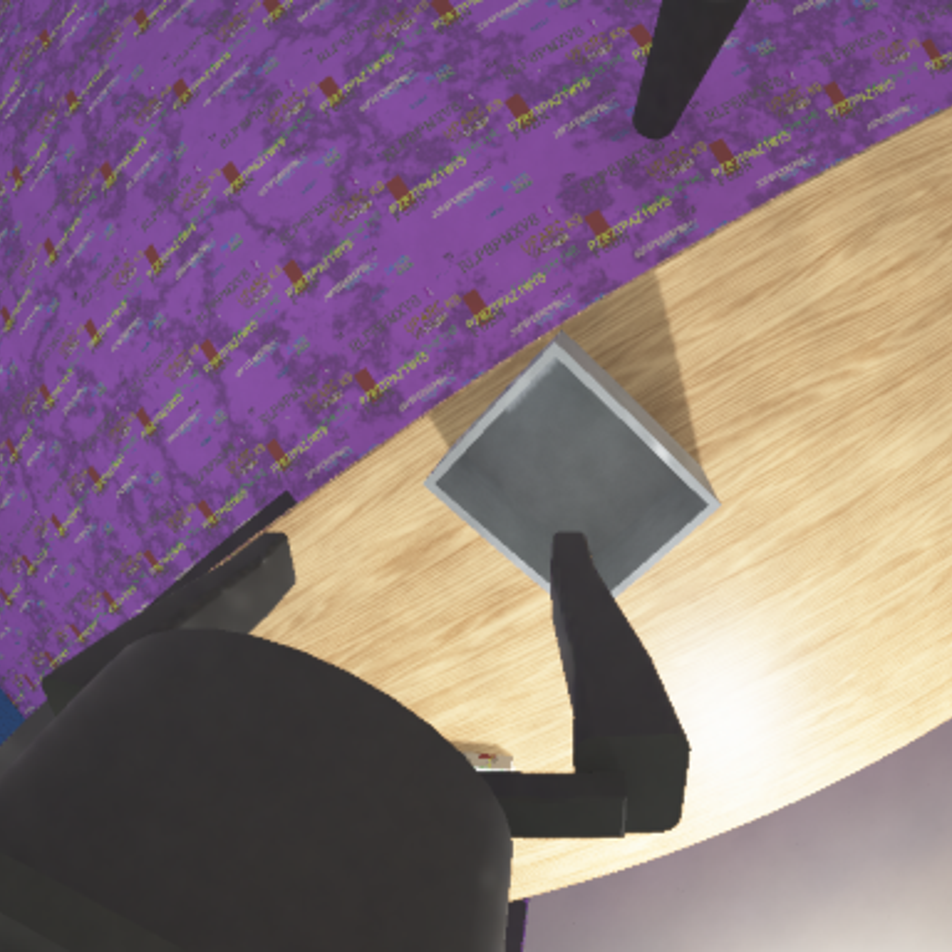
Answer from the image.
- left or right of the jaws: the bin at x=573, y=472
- Right
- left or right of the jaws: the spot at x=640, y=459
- Right
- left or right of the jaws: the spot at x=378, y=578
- Left
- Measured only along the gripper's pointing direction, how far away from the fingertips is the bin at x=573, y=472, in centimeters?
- Approx. 35 centimeters
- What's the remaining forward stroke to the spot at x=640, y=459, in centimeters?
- Approx. 34 centimeters
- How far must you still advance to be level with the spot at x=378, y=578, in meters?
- Approx. 0.36 meters
